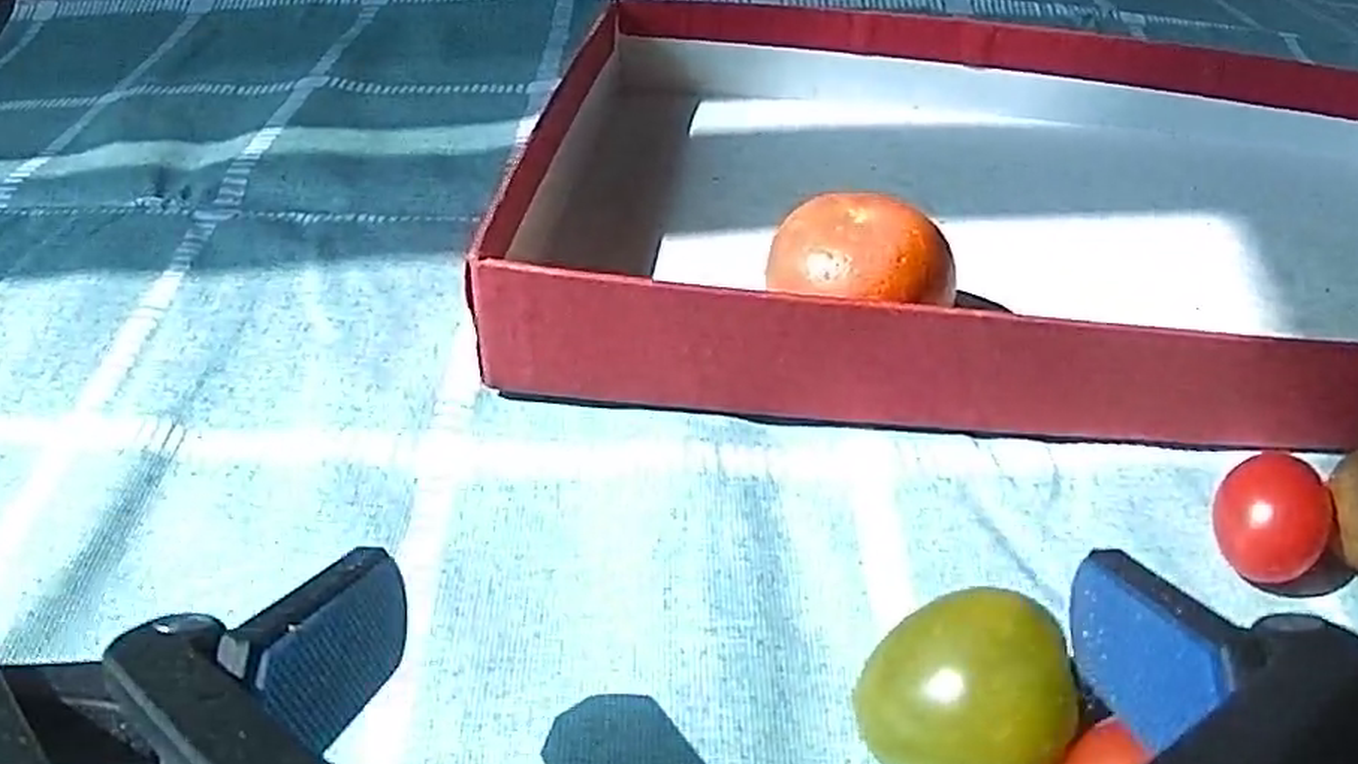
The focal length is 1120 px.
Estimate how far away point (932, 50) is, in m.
0.39
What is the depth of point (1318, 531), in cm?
19.8
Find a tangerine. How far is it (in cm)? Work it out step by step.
Location: (842, 242)
Endpoints: (774, 239), (950, 252)
Apparent span = √((950 − 774)² + (252 − 239)²) = 176 px
True span ≈ 4.0 cm
Distance from the camera = focal length × true span ÷ apparent span = 1120 × 4.0 ÷ 176 = 25.5 cm
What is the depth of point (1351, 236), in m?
0.34
